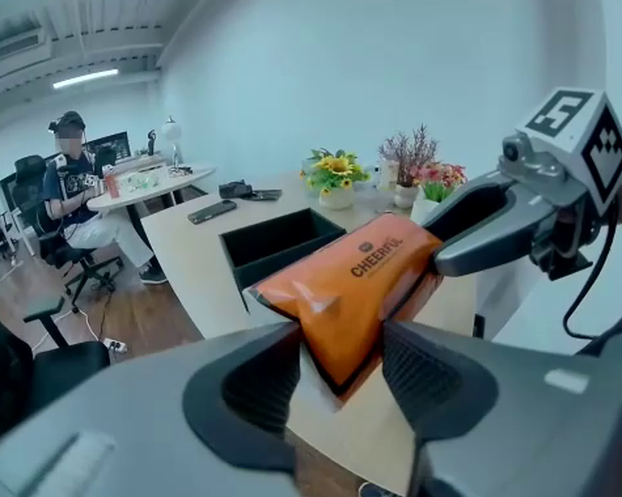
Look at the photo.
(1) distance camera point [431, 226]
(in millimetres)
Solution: 166 millimetres.
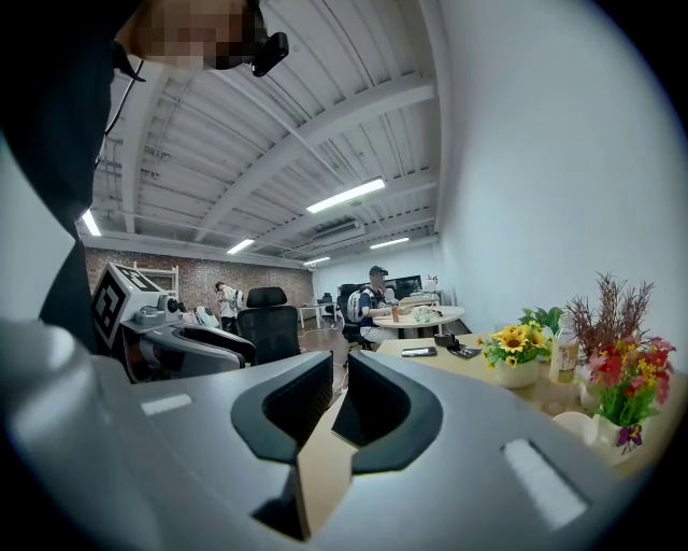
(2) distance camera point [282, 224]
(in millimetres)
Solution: 3872 millimetres.
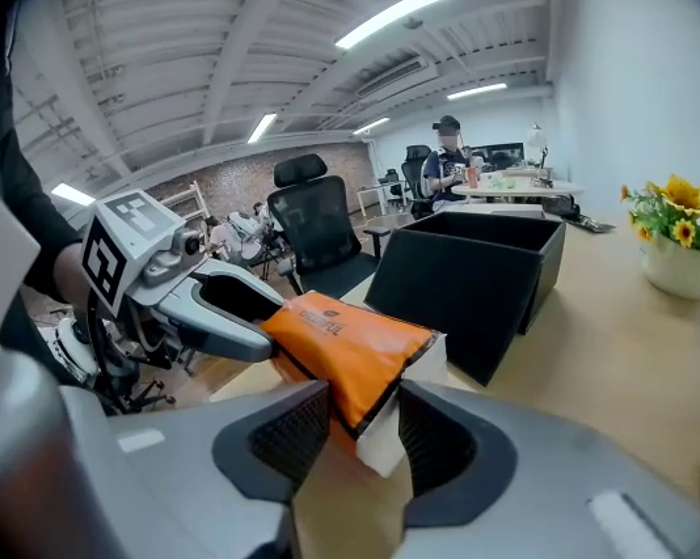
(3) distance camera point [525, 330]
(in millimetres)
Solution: 155 millimetres.
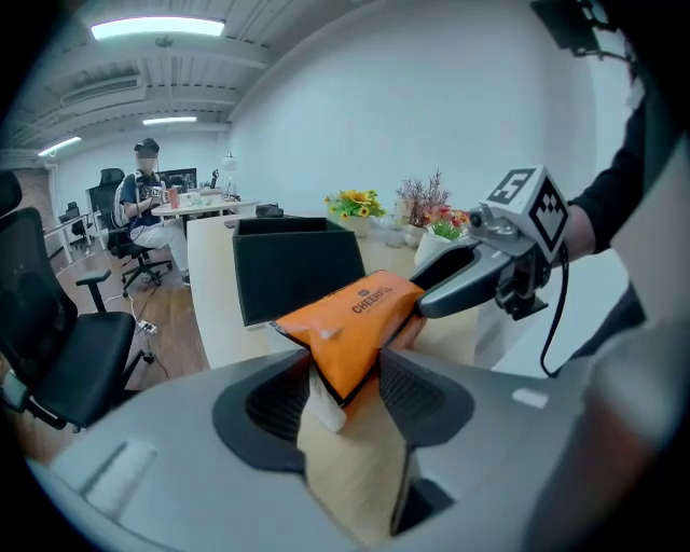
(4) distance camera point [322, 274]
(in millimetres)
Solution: 252 millimetres.
